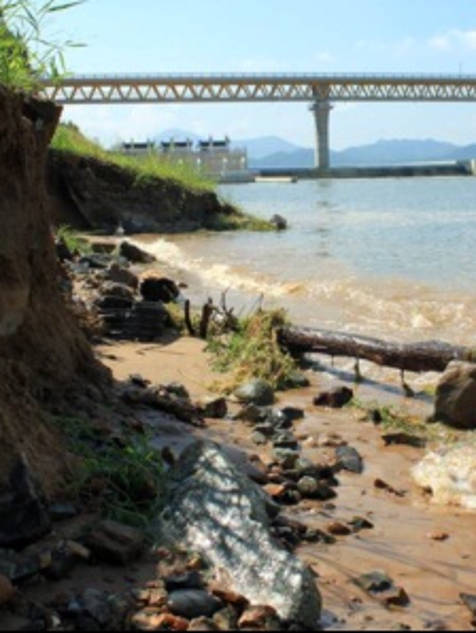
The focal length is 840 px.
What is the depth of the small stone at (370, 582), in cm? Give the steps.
Edges: (357, 586), (391, 578)
Real size ~ 15.1 cm
Size in pixels = sqrt((391 - 357)**2 + (586 - 578)**2) = 35 px
Distance from the camera = focal length * real size / size in pixels = 840 * 15.1 / 35 = 362.4 cm
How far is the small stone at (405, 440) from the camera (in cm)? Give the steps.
Edges: (380, 438), (423, 440)
Real size ~ 31.1 cm
Size in pixels = sqrt((423 - 380)**2 + (440 - 438)**2) = 43 px
Distance from the camera = focal length * real size / size in pixels = 840 * 31.1 / 43 = 607.5 cm
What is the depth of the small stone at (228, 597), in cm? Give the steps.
Edges: (211, 589), (248, 605)
Real size ~ 15.3 cm
Size in pixels = sqrt((248 - 211)**2 + (605 - 589)**2) = 40 px
Distance from the camera = focal length * real size / size in pixels = 840 * 15.3 / 40 = 321.3 cm
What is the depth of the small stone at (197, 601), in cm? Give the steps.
Edges: (165, 604), (222, 604)
Real size ~ 21.0 cm
Size in pixels = 222 - 165 = 57 px
Distance from the camera = focal length * real size / size in pixels = 840 * 21.0 / 57 = 309.5 cm
